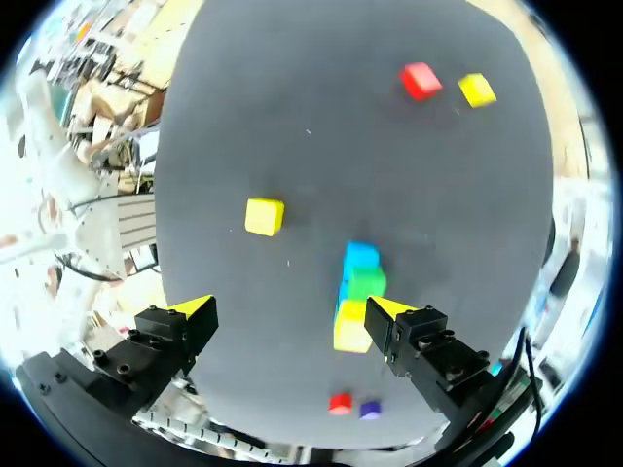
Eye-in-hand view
Pixel 264,310 is at a depth of 25.8 cm.
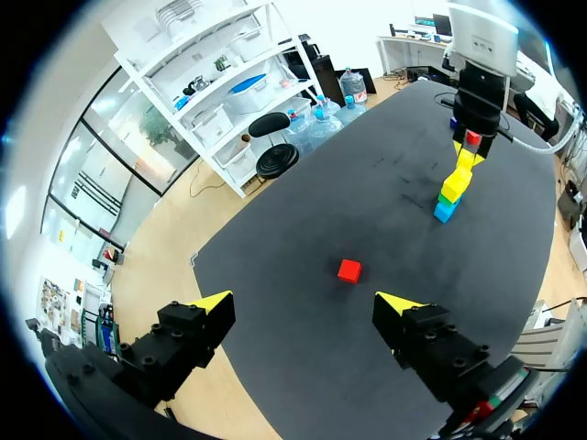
Pixel 249,206 is at a depth of 50.5 cm.
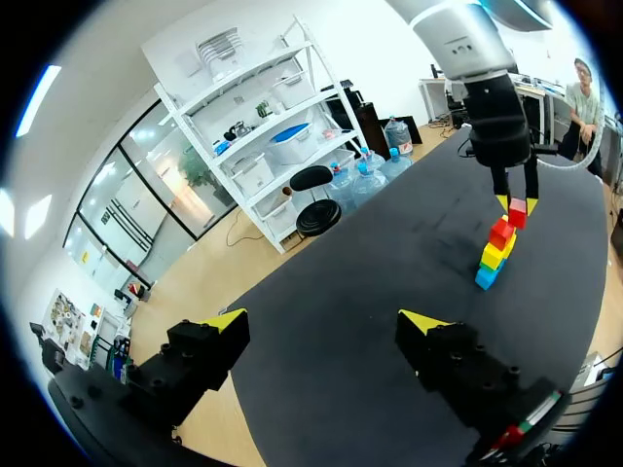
Pixel 466,234 is at a depth of 34.9 cm.
